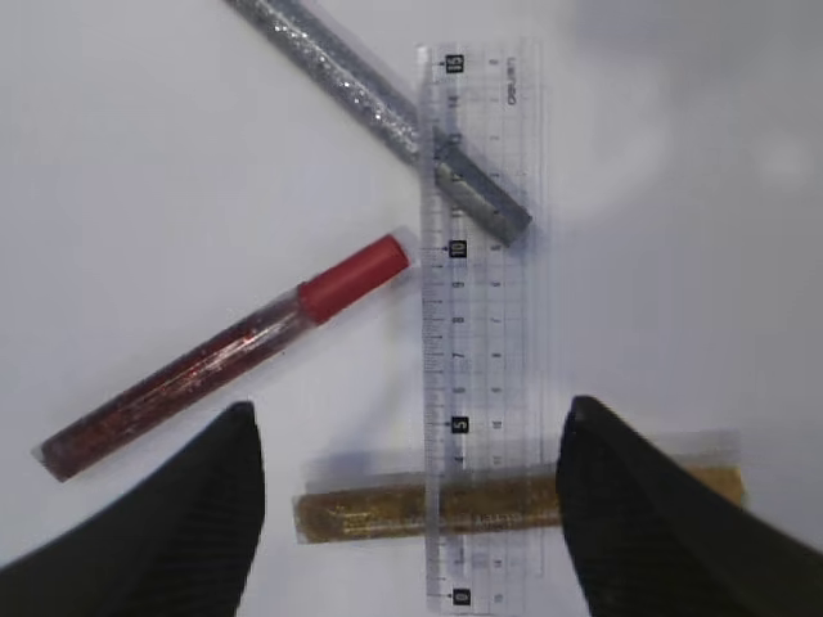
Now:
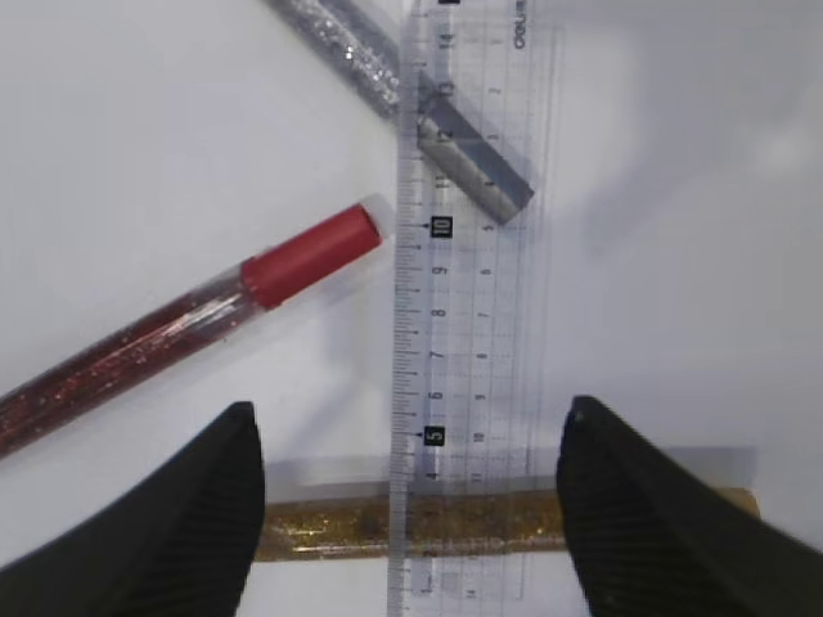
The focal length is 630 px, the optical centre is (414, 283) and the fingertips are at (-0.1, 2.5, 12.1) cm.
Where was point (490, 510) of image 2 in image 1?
[511, 489]
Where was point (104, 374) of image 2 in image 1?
[188, 383]
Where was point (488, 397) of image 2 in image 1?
[503, 390]
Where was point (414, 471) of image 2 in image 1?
[444, 455]
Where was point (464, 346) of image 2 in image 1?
[481, 347]
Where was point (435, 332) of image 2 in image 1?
[456, 336]
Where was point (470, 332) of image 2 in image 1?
[485, 335]
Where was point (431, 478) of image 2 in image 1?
[458, 462]
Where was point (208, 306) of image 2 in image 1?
[271, 322]
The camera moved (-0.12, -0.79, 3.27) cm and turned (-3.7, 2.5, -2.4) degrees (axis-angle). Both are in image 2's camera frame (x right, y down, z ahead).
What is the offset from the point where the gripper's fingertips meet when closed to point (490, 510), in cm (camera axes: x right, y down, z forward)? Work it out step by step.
In image 1: (511, 489)
Lens distortion: small
With the camera's turn undone = (511, 489) rotated by (3.7, -2.5, 2.4) degrees = (474, 447)
Shift in y = 447 - 510 = -63 px
Pixels from centre = 447 - 283 = 164 px
Depth = (focal length · move down - pixels from centre · move ahead) / shift = (630 · (-0.79) - 164 · 3.27) / (-63) = (-497.7 - 536.28) / (-63) = -1033.98 / (-63) = 16.4 cm
Right of the camera = (x - centre x) · depth / focal length = (490 - 414) · 16.4 / 630 = 2.0 cm
Down from the camera = (y - centre y) · depth / focal length = (510 - 283) · 16.4 / 630 = 5.9 cm
Offset = (right, down, depth) - fingertips = (2.0, 5.9, 16.4) - (-0.1, 2.5, 12.1) = (2.1, 3.4, 4.3) cm
Is that point where the fingertips would close? no
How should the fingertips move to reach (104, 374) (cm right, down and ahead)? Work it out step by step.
In image 1: (188, 383)
Lens distortion: small
With the camera's turn undone = (188, 383) rotated by (3.7, -2.5, 2.4) degrees = (155, 333)
Shift in x = 155 - 104 = 51 px
Pixels from centre = 155 - 414 = -259 px
Depth = (focal length · move right - pixels from centre · move ahead) / shift = (630 · (-0.12) - (-259) · 3.27) / 51 = (-75.6 - (-846.93)) / 51 = 771.33 / 51 = 15.1 cm
Right of the camera = (x - centre x) · depth / focal length = (104 - 414) · 15.1 / 630 = -7.4 cm
Down from the camera = (y - centre y) · depth / focal length = (374 - 283) · 15.1 / 630 = 2.2 cm
Offset = (right, down, depth) - fingertips = (-7.4, 2.2, 15.1) - (-0.1, 2.5, 12.1) = (-7.3, -0.3, 3.0) cm
Is that point where the fingertips would close? no
